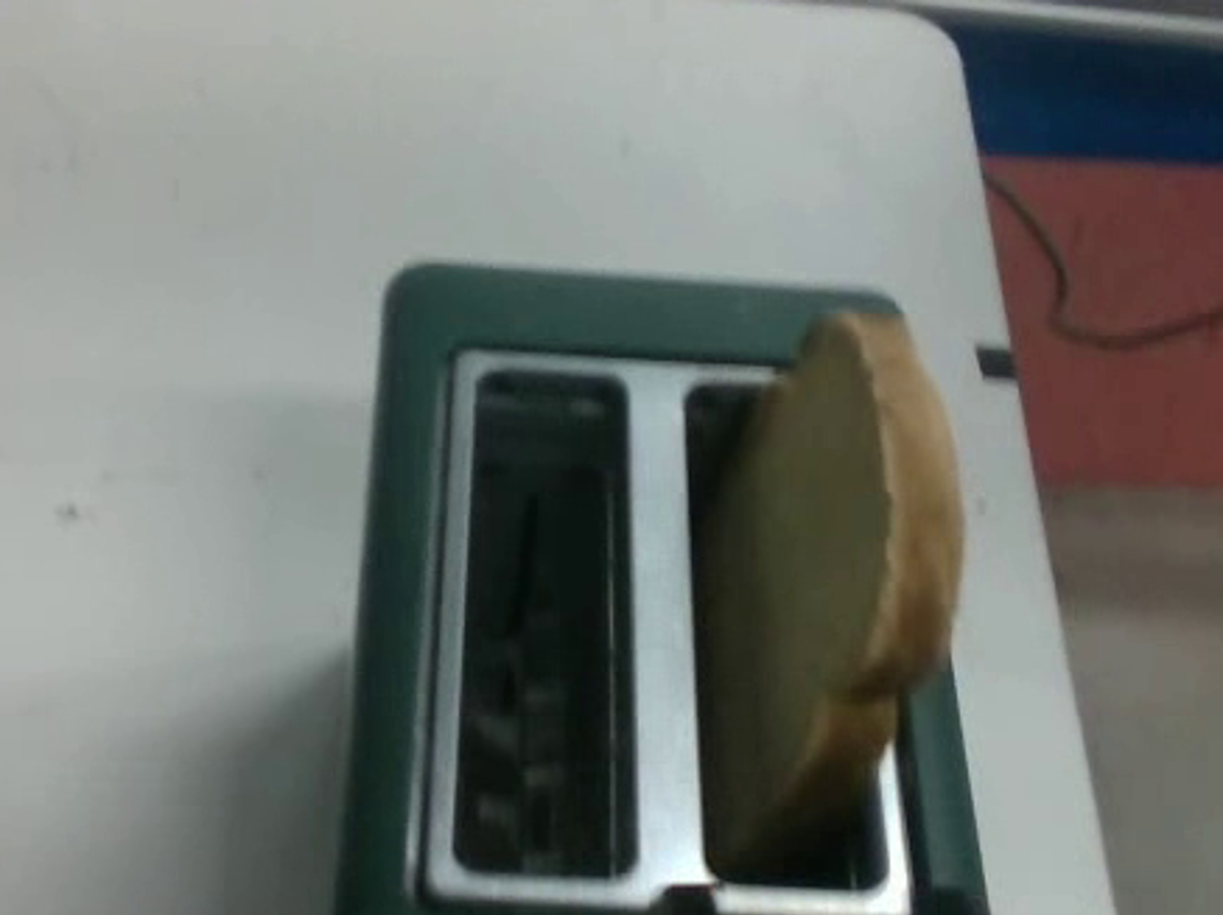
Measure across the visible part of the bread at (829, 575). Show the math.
Actual size ≈ 10.9 cm
Edges: (829, 317), (829, 846)
Apparent size = 846 - 317 = 529 px
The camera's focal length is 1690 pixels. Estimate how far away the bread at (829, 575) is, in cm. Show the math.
Depth = focal length * actual size / apparent size = 1690 * 10.9 / 529 = 34.8 cm
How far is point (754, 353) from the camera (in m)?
0.39
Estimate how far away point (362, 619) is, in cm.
35.0
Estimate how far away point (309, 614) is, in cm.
53.5
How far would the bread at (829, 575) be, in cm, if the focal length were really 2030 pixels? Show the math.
Depth = focal length * actual size / apparent size = 2030 * 10.9 / 529 = 41.8 cm
